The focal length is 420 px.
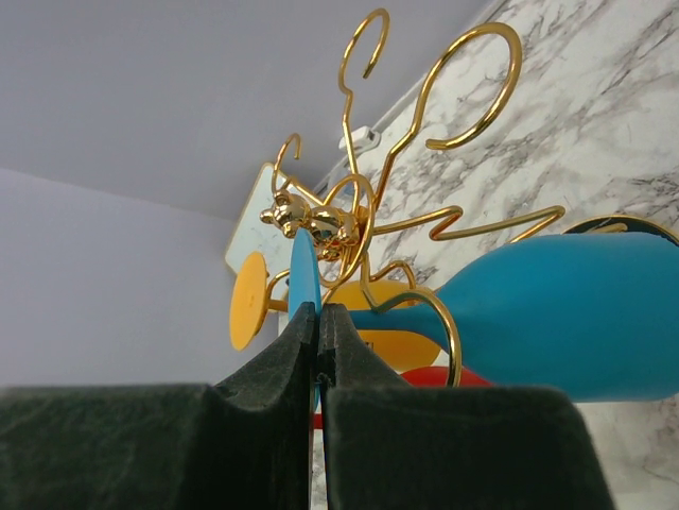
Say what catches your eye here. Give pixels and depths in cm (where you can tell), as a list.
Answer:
- rack [313,218]: 22.4 cm
- blue wine glass [562,319]

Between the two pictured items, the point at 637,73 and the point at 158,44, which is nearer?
the point at 637,73

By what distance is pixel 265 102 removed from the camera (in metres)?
0.783

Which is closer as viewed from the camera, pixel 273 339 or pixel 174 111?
pixel 174 111

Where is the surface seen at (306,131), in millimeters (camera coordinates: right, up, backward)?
(-73, 258, -857)

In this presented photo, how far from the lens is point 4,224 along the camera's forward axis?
2.779ft

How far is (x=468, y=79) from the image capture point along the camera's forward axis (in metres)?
0.619

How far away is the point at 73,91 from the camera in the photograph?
0.736m

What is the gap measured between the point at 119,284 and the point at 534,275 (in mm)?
943

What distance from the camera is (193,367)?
0.928m

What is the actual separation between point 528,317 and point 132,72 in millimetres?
777

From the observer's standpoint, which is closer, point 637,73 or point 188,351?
point 637,73

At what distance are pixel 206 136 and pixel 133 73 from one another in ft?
0.586

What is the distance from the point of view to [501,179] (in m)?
0.524

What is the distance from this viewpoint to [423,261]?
0.618 m

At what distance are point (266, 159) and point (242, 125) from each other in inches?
4.39

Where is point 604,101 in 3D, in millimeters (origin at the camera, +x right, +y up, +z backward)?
(272, 161, -428)

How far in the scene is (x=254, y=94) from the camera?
764mm
